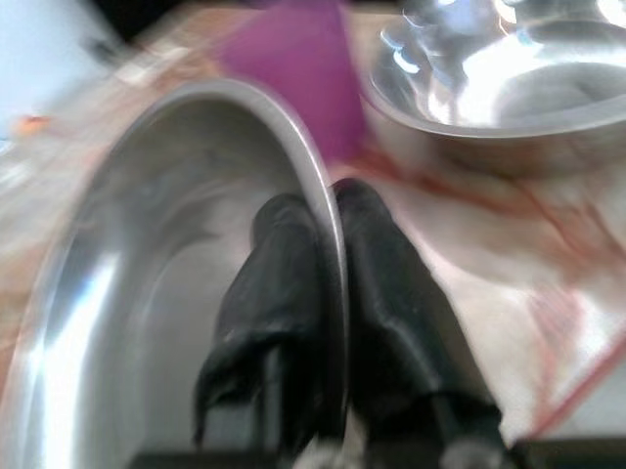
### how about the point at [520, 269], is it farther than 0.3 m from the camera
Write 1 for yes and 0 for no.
0

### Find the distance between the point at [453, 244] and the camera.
About 17.5 cm.

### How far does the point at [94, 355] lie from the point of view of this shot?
It's roughly 18.5 cm from the lens.

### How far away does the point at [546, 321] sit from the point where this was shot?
14.0 cm from the camera.

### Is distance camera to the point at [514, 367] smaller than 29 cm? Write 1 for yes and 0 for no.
1

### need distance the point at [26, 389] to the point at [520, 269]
That's roughly 21.9 cm.

